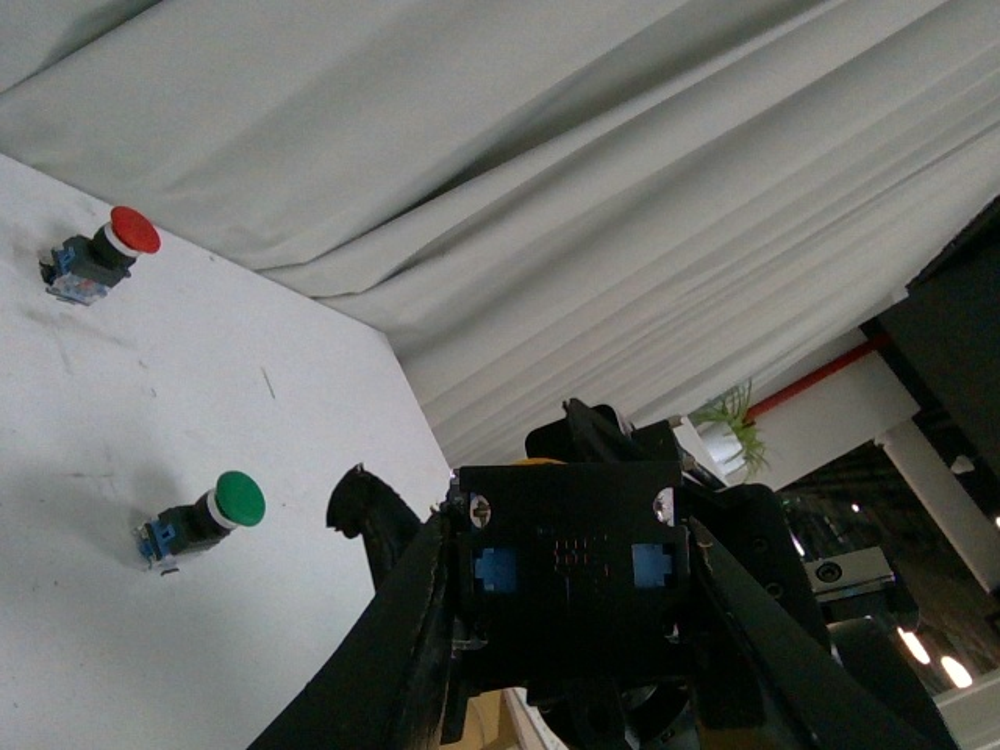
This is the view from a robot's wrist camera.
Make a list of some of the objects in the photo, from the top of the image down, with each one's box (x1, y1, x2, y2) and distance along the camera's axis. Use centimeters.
- white curtain: [0, 0, 1000, 466]; 90.9 cm
- red push button: [111, 206, 161, 255]; 43.6 cm
- green push button: [216, 470, 266, 527]; 38.6 cm

